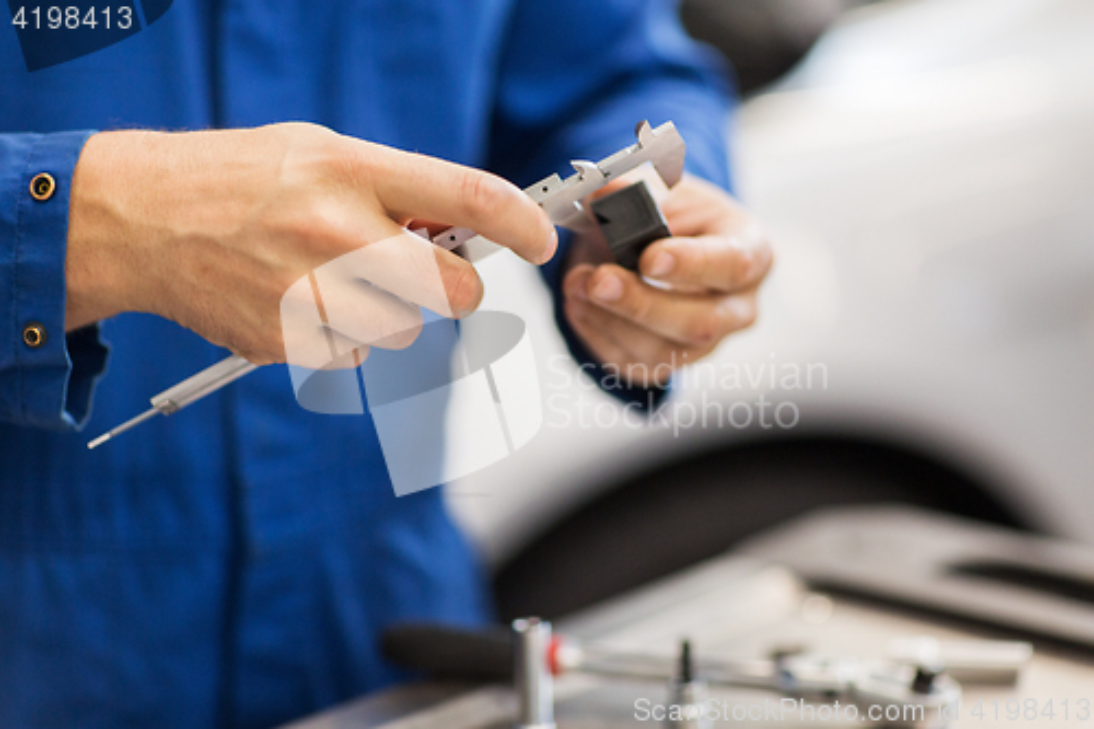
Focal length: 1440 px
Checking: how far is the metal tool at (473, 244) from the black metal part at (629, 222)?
8cm
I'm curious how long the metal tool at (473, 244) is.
23cm
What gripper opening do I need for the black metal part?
3cm
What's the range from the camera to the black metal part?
53cm
